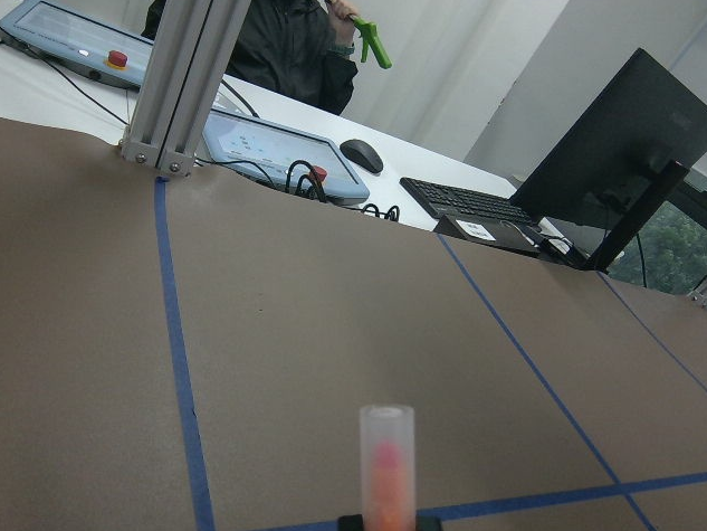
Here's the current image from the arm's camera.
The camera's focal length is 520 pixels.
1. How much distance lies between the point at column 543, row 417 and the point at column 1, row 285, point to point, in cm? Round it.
Roughly 47 cm
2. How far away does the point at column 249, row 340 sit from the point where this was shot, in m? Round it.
Roughly 0.40 m
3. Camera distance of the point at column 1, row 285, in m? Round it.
Roughly 0.33 m
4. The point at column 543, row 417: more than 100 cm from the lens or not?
No
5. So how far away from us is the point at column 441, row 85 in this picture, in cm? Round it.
Roughly 247 cm
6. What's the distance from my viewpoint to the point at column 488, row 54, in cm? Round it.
Roughly 227 cm
